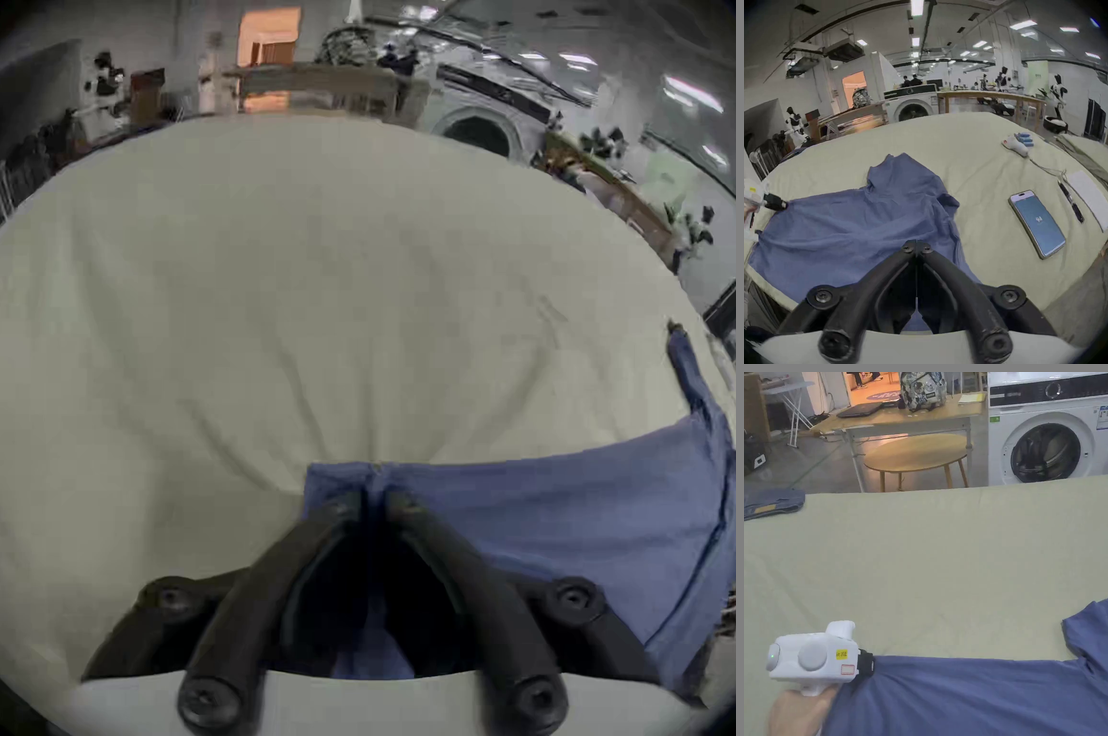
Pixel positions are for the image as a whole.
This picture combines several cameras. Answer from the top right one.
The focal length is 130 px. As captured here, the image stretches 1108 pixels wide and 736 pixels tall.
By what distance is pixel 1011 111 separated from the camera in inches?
126.68

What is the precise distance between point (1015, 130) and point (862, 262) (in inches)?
33.48

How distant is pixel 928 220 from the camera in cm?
23.2

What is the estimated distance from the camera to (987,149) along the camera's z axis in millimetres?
445

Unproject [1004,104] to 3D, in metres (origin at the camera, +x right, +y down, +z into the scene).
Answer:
(2.394, -2.305, 3.175)

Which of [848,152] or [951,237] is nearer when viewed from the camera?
[951,237]

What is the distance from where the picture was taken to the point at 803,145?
2.56 metres

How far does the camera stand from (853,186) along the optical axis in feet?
1.20

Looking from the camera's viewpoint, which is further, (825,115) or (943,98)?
(825,115)

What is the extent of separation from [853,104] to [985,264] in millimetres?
2030

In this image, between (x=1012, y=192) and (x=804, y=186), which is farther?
(x=804, y=186)

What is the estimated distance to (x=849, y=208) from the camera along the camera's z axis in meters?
0.30

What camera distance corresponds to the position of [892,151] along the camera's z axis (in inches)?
20.82

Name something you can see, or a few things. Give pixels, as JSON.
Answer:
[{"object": "smartphone", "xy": [1037, 223]}, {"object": "pen", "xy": [1071, 200]}]

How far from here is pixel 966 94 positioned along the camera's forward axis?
1311 mm

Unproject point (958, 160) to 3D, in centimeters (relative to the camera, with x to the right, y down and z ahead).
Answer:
(10.2, -6.6, 40.9)

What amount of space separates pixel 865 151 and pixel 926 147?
0.30 m

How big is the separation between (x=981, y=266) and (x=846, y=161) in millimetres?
605
